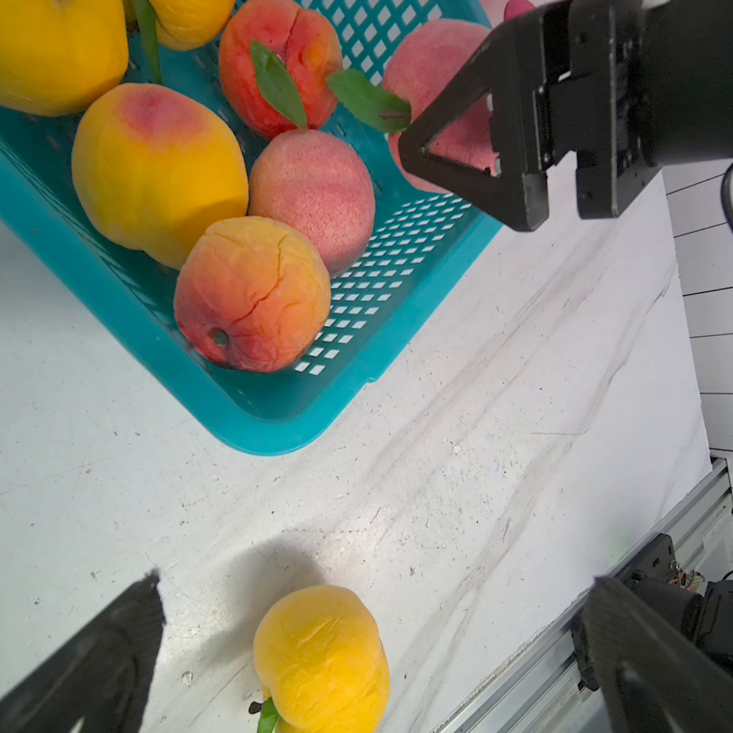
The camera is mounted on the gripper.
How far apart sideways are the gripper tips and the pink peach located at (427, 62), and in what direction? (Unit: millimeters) About 32 mm right.
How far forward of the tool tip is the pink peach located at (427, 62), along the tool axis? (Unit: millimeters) I'd say 176 mm.
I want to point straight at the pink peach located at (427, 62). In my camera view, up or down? It's up.
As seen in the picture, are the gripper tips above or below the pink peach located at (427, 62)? The gripper tips appear below the pink peach located at (427, 62) in the picture.
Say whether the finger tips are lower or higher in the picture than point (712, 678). In the picture, the finger tips appear higher than point (712, 678).
